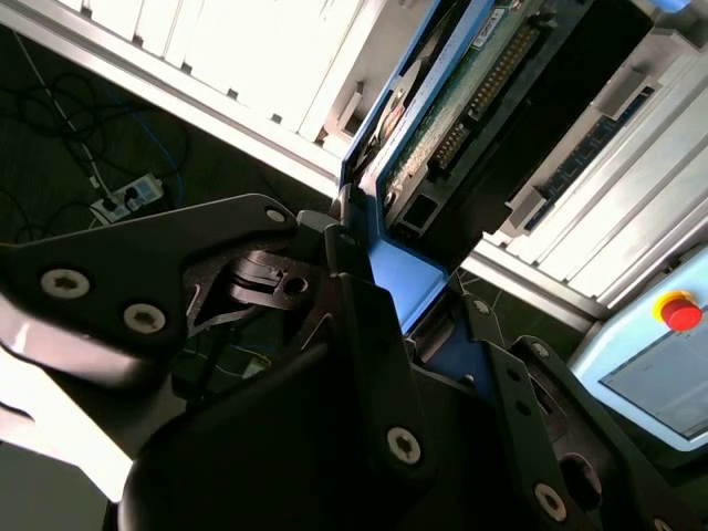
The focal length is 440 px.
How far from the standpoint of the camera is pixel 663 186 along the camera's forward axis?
0.385 m

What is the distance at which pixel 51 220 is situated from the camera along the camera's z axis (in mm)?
1347

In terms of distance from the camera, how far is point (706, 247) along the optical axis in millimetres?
383

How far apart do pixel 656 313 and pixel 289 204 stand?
3.433ft

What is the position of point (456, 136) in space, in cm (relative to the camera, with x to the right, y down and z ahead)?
(2.8, -3.5, 11.9)

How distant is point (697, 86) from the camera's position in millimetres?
342

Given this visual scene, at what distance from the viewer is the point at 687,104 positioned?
0.349 metres

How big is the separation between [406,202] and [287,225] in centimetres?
3.8

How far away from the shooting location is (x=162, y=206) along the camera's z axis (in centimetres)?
131.4

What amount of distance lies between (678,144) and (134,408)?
447mm

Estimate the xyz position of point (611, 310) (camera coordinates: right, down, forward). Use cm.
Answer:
(27.2, 4.9, 45.6)

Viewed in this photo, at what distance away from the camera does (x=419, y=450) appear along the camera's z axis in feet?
0.220

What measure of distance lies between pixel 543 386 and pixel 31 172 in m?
1.554

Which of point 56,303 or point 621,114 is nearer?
point 56,303

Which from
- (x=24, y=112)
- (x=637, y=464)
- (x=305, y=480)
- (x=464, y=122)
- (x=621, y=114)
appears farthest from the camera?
(x=24, y=112)

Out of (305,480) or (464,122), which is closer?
(305,480)

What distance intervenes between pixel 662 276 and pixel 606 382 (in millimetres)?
127

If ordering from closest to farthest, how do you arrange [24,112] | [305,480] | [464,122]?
1. [305,480]
2. [464,122]
3. [24,112]

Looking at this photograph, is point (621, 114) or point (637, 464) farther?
point (621, 114)

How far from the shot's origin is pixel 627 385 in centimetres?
46.3

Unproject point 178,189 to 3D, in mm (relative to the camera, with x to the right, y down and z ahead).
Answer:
(-517, -219, 1297)

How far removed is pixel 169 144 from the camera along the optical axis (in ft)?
4.031

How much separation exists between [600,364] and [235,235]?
1.518 feet
